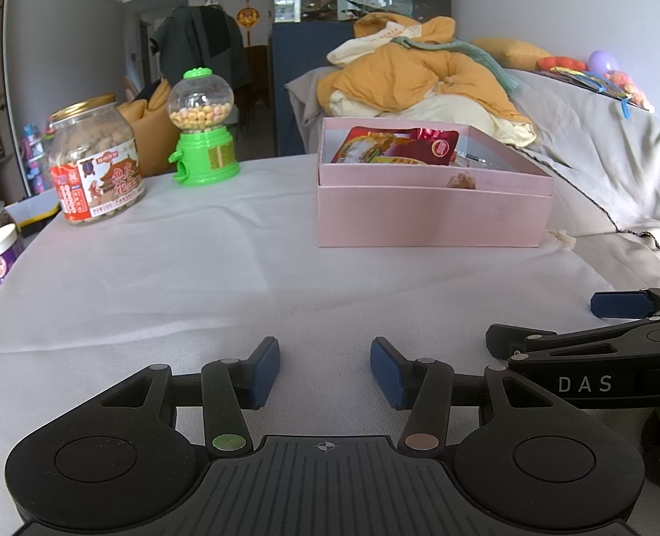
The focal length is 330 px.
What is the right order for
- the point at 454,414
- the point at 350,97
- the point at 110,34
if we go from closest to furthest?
the point at 454,414
the point at 350,97
the point at 110,34

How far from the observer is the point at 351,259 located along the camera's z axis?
0.787 feet

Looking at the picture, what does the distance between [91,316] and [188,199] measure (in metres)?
0.19

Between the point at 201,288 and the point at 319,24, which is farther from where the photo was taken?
the point at 319,24

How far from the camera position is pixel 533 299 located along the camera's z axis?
19.9 centimetres

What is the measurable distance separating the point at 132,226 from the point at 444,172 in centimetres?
29.8

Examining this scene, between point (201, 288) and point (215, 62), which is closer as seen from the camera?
point (201, 288)

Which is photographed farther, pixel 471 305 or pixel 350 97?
pixel 350 97

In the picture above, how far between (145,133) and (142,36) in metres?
4.78

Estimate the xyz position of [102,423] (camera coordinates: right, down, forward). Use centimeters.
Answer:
(-5.3, 3.6, 5.6)

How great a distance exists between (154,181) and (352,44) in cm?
105.2

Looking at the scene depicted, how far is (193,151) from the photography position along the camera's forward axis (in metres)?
0.36

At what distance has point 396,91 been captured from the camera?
34.44 inches

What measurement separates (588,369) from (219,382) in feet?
0.40

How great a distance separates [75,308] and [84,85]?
13.485 feet

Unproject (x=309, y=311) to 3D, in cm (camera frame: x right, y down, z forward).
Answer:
(-1.2, 2.6, 19.4)

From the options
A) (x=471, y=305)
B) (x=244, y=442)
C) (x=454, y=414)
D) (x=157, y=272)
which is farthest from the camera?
(x=157, y=272)

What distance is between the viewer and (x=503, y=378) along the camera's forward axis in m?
0.09

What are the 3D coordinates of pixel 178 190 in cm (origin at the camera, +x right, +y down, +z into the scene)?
(-18.8, -9.6, 36.8)

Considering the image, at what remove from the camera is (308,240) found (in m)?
0.26

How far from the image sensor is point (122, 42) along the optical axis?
3.23m

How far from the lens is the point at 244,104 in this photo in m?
2.63

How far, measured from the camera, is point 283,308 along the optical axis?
0.20m
